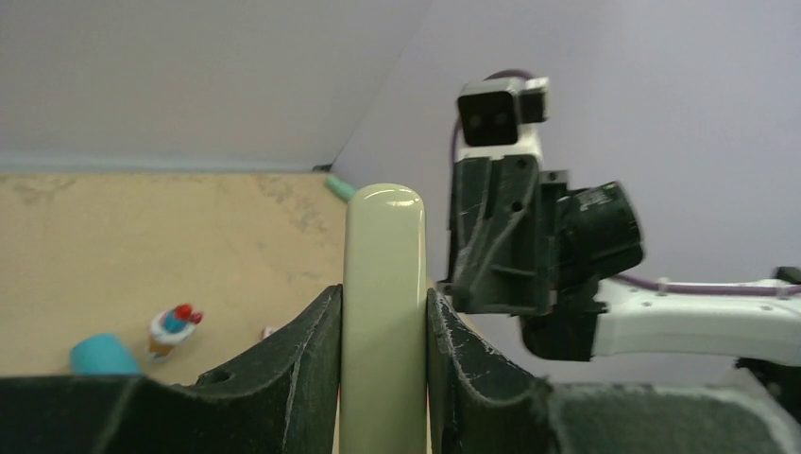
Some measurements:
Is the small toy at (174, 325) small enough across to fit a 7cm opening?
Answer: Yes
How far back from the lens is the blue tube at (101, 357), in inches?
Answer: 14.1in
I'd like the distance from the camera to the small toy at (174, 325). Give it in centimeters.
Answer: 39.8cm
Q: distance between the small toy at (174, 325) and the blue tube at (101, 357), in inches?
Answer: 2.4in
